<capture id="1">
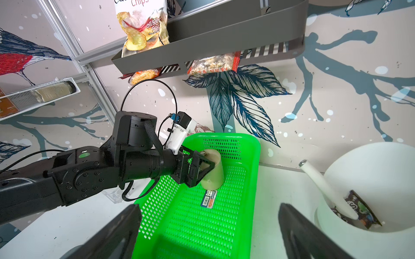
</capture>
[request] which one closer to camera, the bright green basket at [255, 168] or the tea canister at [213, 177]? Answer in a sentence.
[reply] From the camera's viewpoint, the closer of the bright green basket at [255, 168] and the tea canister at [213, 177] is the bright green basket.
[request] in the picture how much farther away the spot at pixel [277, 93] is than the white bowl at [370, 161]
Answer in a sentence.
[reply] The spot at pixel [277, 93] is farther from the camera than the white bowl at [370, 161] by 15.3 centimetres.
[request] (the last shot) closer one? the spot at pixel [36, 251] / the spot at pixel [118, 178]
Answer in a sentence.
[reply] Of the spot at pixel [36, 251] and the spot at pixel [118, 178], nearest the camera position is the spot at pixel [118, 178].
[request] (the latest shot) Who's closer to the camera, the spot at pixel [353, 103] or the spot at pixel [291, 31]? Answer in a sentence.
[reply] Looking at the spot at pixel [353, 103] and the spot at pixel [291, 31], what sits nearer the lens is the spot at pixel [291, 31].
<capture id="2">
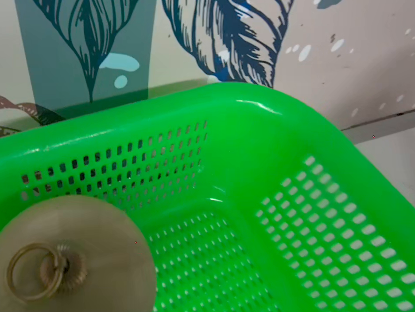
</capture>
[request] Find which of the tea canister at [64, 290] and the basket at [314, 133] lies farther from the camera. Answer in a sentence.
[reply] Of the tea canister at [64, 290] and the basket at [314, 133], the one with the larger depth is the basket.
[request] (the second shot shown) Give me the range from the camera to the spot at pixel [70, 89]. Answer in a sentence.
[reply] As far as I can tell, the spot at pixel [70, 89] is 19.3 centimetres from the camera.
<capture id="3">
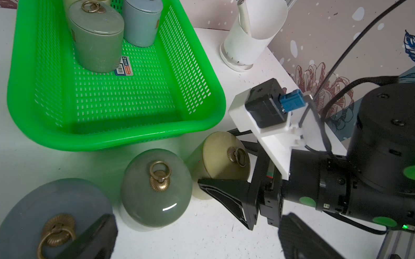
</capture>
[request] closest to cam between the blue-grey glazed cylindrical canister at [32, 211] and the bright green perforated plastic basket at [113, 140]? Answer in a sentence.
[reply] Looking at the blue-grey glazed cylindrical canister at [32, 211] and the bright green perforated plastic basket at [113, 140], the camera sits closer to the blue-grey glazed cylindrical canister.
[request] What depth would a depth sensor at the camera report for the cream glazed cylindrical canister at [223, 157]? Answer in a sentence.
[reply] From where the picture was taken, the cream glazed cylindrical canister at [223, 157] is about 24.3 centimetres away.
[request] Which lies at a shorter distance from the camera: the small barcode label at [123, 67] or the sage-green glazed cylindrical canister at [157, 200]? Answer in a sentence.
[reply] From the camera's viewpoint, the closer of the small barcode label at [123, 67] and the sage-green glazed cylindrical canister at [157, 200] is the sage-green glazed cylindrical canister.
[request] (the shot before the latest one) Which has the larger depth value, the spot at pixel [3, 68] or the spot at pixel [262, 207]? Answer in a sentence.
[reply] From the camera's viewpoint, the farther of the spot at pixel [3, 68] and the spot at pixel [262, 207] is the spot at pixel [262, 207].
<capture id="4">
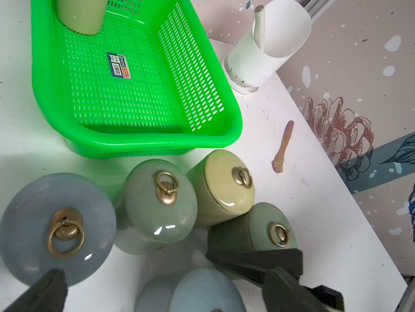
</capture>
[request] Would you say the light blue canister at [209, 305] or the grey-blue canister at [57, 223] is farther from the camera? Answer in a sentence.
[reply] Between the light blue canister at [209, 305] and the grey-blue canister at [57, 223], the object deeper in the scene is the light blue canister.
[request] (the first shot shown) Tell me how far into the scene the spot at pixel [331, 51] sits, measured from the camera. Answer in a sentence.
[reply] Measured from the camera, the spot at pixel [331, 51] is 31.5 centimetres away.
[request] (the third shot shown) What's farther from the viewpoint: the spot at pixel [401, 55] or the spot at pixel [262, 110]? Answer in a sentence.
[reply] Of the spot at pixel [401, 55] and the spot at pixel [262, 110], the one sitting further away is the spot at pixel [401, 55].
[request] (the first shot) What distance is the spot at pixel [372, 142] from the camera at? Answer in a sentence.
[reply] From the lens, the spot at pixel [372, 142] is about 36.0 centimetres away.
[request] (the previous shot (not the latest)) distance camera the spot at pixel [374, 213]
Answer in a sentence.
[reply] The spot at pixel [374, 213] appears at a camera distance of 16.4 centimetres.
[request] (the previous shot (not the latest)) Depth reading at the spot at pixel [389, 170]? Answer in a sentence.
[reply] Measured from the camera, the spot at pixel [389, 170] is 13.5 centimetres away.
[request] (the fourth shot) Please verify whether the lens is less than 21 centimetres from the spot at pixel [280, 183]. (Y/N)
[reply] N
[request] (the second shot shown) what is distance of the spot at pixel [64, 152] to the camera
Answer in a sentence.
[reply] The spot at pixel [64, 152] appears at a camera distance of 15.7 centimetres.
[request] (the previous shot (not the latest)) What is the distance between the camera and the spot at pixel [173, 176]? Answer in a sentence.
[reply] The scene depth at the spot at pixel [173, 176] is 20.0 centimetres.
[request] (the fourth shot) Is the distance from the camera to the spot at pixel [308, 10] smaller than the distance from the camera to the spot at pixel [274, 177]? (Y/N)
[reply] N
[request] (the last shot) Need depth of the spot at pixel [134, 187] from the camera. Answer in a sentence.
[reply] From the lens, the spot at pixel [134, 187] is about 18.9 centimetres away.
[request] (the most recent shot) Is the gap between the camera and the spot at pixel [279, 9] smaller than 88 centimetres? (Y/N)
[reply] Y
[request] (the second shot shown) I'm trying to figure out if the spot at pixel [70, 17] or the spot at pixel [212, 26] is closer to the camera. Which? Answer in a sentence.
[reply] In the comparison between the spot at pixel [70, 17] and the spot at pixel [212, 26], the closer to the camera is the spot at pixel [70, 17].
